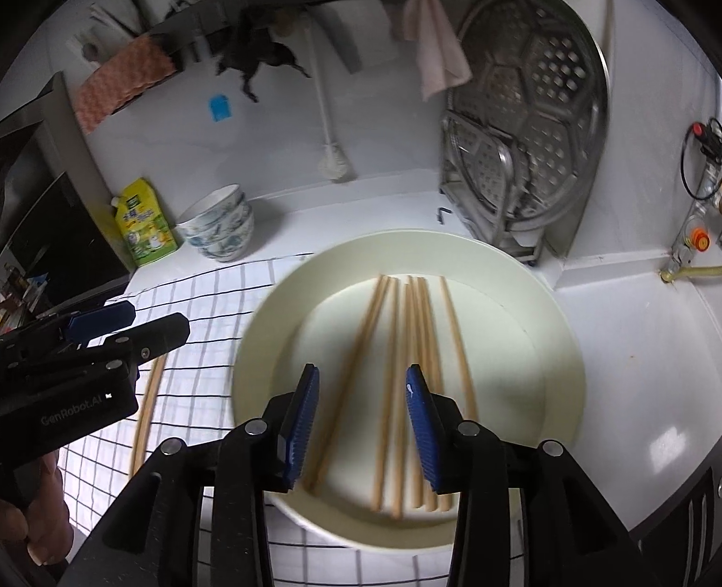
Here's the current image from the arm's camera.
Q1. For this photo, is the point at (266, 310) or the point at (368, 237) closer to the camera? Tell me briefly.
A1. It's the point at (266, 310).

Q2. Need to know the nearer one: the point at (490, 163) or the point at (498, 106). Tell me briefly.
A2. It's the point at (498, 106).

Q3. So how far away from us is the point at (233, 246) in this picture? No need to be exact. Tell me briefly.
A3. Maybe 41cm.

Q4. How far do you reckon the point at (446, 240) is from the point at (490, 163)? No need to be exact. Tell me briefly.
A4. Roughly 13cm in a straight line.

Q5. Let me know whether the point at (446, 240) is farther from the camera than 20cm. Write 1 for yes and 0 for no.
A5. 1

